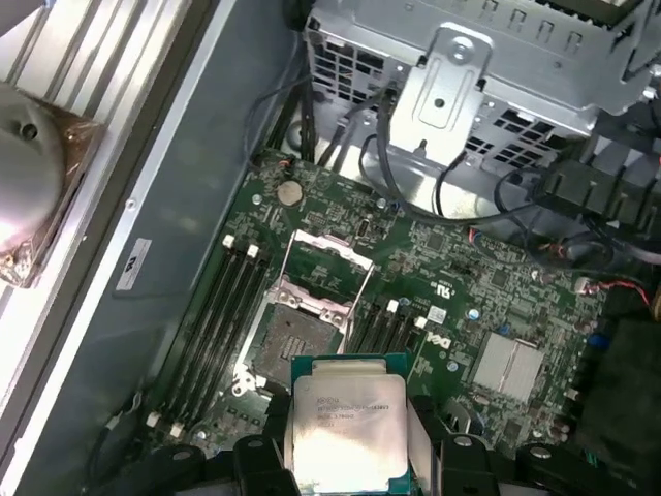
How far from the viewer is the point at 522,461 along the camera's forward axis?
0.10m

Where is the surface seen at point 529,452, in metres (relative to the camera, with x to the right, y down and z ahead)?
(0.052, 0.052, 0.105)

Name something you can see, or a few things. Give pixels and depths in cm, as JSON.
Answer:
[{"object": "cpu cover", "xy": [331, 260], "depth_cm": 32.9}]

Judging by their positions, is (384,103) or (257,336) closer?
(384,103)

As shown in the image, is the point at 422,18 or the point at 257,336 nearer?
the point at 422,18

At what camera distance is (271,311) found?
0.33 meters

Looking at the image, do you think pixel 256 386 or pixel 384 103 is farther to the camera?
pixel 256 386

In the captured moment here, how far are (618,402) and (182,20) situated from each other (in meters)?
0.34

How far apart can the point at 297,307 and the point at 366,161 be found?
13.5cm

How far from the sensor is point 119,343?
0.24m

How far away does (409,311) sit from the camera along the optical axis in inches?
12.17

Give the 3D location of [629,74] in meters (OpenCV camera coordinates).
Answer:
(0.161, -0.095, 0.216)

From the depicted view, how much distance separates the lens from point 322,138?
354mm

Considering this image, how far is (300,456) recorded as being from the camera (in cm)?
14.8

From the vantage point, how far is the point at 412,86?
25.4 cm

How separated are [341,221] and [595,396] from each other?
8.78 inches

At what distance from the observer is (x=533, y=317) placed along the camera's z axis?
32.2 cm

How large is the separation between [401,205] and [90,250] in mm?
206
